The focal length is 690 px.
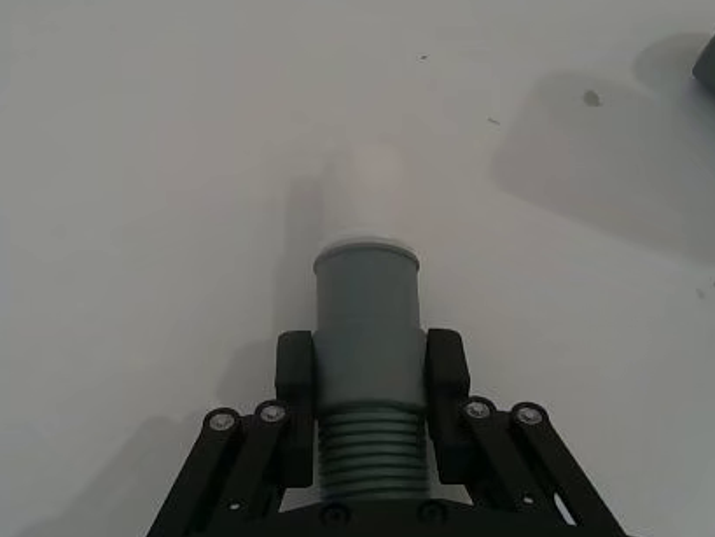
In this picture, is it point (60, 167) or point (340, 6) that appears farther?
point (340, 6)

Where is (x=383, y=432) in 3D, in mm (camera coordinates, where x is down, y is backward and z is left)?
(34, -143, -5)

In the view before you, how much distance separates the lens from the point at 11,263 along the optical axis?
6.36 inches

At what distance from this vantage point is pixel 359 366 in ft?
0.48

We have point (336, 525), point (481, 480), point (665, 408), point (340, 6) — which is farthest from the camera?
point (340, 6)

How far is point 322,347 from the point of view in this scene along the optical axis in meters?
0.15

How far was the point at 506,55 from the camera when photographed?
21.0cm

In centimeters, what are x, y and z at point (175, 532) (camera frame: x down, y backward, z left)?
(4.5, -11.5, 3.1)

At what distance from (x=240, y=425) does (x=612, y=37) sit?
164 mm

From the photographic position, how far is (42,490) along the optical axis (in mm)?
143

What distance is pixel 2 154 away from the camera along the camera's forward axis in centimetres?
17.3

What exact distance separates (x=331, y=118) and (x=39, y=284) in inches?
3.44

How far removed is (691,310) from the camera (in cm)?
17.9

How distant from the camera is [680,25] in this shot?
0.22m

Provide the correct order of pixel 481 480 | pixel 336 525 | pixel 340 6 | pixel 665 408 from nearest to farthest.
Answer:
1. pixel 336 525
2. pixel 481 480
3. pixel 665 408
4. pixel 340 6

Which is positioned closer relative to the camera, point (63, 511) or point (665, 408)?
point (63, 511)

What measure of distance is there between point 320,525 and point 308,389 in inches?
1.69

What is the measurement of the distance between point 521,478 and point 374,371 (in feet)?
0.12

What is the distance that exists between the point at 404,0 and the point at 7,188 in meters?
0.13

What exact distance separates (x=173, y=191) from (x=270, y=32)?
0.06m

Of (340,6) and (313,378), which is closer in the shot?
(313,378)

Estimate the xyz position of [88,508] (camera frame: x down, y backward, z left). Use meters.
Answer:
(0.051, -0.143, 0.057)

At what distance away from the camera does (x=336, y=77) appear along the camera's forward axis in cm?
19.8
